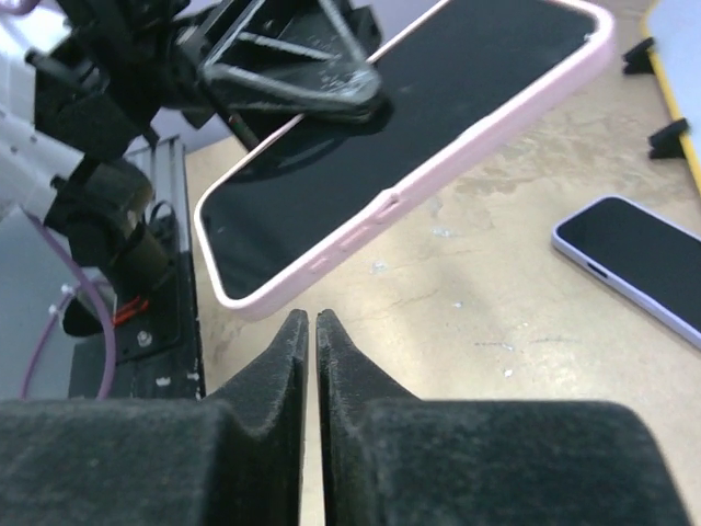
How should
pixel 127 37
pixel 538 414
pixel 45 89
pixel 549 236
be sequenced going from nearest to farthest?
1. pixel 538 414
2. pixel 127 37
3. pixel 45 89
4. pixel 549 236

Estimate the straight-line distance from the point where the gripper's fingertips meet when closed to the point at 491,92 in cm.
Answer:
8.9

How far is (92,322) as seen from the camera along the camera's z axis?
0.47 meters

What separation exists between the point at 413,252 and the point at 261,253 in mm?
303

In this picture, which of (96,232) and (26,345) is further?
(26,345)

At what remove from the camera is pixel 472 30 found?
172mm

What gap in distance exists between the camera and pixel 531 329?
1.215 feet

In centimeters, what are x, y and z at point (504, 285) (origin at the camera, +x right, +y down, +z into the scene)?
(12.6, 1.9, 40.2)

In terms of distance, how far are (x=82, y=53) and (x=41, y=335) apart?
0.31 m

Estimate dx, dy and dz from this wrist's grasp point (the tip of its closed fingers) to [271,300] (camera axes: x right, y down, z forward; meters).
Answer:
(-0.013, -0.006, 0.000)

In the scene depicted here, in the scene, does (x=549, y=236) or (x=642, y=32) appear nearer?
(x=549, y=236)

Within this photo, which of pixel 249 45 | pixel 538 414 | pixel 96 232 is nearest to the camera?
pixel 538 414

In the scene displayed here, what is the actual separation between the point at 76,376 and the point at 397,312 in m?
0.30

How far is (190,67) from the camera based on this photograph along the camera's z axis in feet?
0.85

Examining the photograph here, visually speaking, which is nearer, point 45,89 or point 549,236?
point 45,89

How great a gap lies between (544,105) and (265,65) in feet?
0.40

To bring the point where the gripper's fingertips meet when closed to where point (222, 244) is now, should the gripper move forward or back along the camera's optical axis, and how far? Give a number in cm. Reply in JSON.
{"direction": "forward", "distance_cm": 2.3}

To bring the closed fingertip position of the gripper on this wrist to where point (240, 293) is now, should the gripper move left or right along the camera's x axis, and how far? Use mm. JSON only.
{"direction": "left", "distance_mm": 23}

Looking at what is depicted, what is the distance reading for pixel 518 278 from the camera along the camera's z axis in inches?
15.91

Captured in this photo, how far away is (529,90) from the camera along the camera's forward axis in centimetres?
14.2

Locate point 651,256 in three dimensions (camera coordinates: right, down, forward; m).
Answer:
(0.229, -0.004, 0.377)

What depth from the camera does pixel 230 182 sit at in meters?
0.19

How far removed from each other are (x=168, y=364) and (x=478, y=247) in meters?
0.30

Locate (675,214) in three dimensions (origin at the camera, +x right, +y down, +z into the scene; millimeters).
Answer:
(269, -40, 413)

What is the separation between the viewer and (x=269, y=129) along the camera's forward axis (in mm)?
214

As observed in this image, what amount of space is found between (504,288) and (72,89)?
34.6cm

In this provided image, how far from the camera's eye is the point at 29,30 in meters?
0.29
